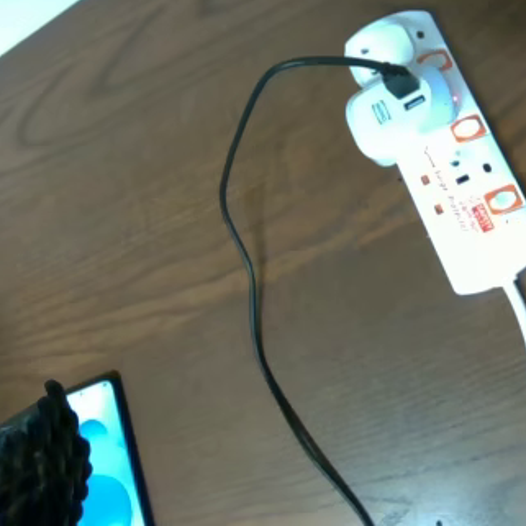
The along-axis distance from the fingertips to the phone works out to 23.1 centimetres.
Lining up the fingers on the phone means moving them 17.3 centimetres left and 31.5 centimetres down.
